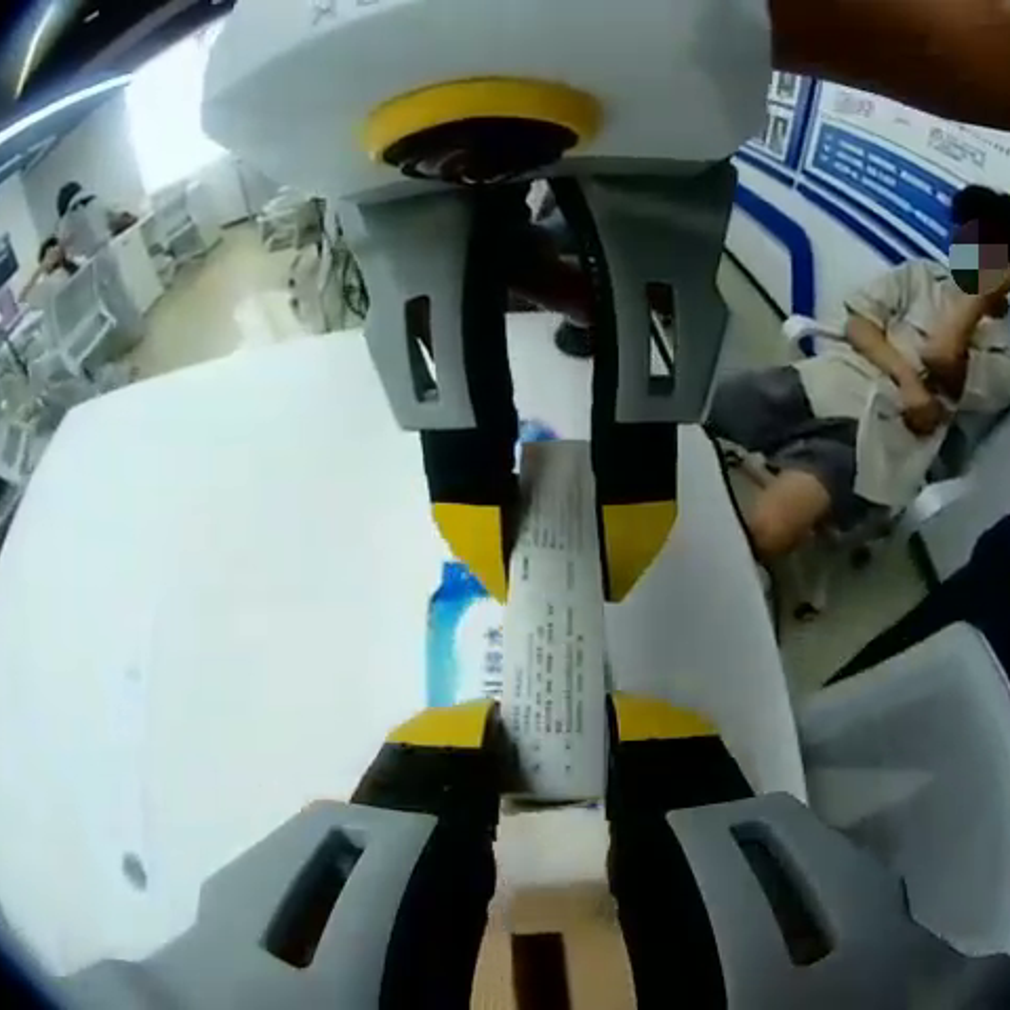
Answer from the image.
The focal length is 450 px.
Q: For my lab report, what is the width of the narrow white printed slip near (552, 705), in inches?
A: 1.1 in
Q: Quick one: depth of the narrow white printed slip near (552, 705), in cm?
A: 11.1 cm
